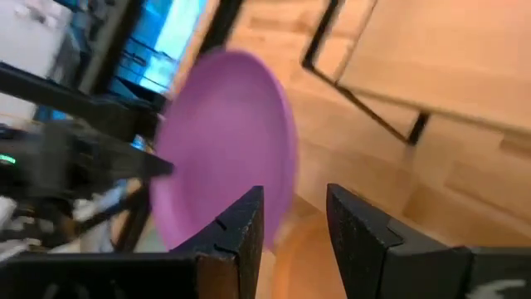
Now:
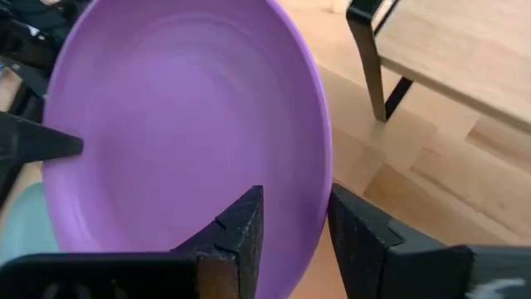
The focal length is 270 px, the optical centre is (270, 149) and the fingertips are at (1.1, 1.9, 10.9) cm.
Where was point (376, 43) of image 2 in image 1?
[338, 81]
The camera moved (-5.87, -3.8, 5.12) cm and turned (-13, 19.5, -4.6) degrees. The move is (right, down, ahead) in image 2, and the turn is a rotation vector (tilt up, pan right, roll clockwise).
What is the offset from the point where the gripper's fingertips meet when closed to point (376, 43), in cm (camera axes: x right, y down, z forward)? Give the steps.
Match in image 1: (338, 81)
Lens distortion: small
Corrected for the turn = (338, 81) rotated by (13, -19.5, 4.6) degrees = (254, 16)
Parallax in x = 254 − 376 = -122 px
Pixels from centre = 254 − 270 = -16 px
Depth = (focal length × move right − pixels from centre × move ahead) / parallax = (270 × (-5.87) − (-16) × 5.12) / (-122) = (-1584.9 − (-81.92)) / (-122) = -1502.98 / (-122) = 12.3 cm
Right of the camera = (x − centre x) × depth / focal length = (376 − 270) × 12.3 / 270 = 4.8 cm
Down from the camera = (y − centre y) × depth / focal length = (43 − 149) × 12.3 / 270 = -4.8 cm
Offset = (right, down, depth) − fingertips = (4.8, -4.8, 12.3) − (1.1, 1.9, 10.9) = (3.7, -6.7, 1.4) cm
Between the fingers? no
